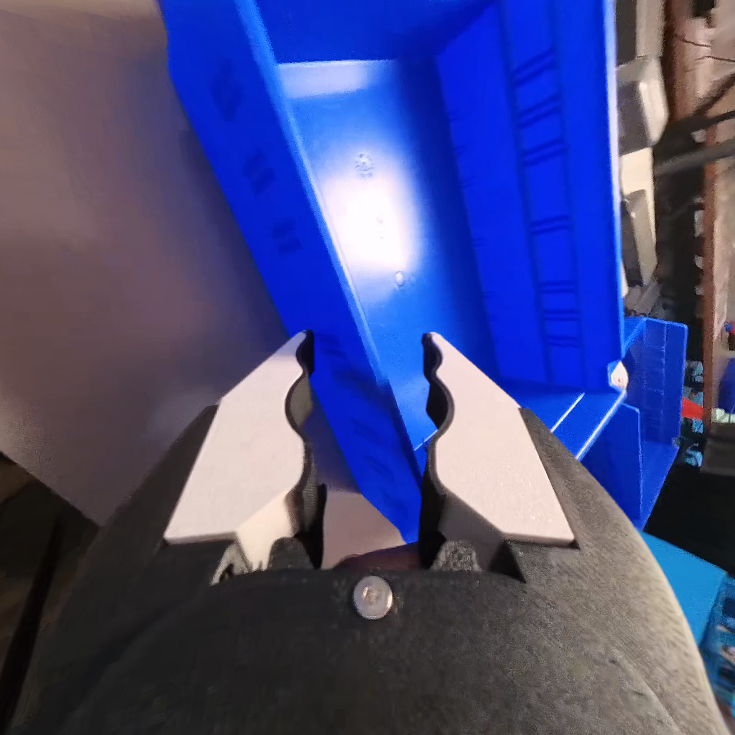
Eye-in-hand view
The camera's distance to the narrower blue drawer located at (363, 213) comes out to 22.2 centimetres.
From where the picture was taken, pixel (171, 194) is about 15.9 centimetres away.
The segment joining pixel (291, 132) and the narrower blue drawer located at (363, 213) has a length of 13.3 centimetres.
Comparing pixel (570, 160) with pixel (626, 168), the object at greater depth is pixel (626, 168).
Measured point to point, pixel (570, 160) and pixel (452, 293) are 11.4 centimetres apart.
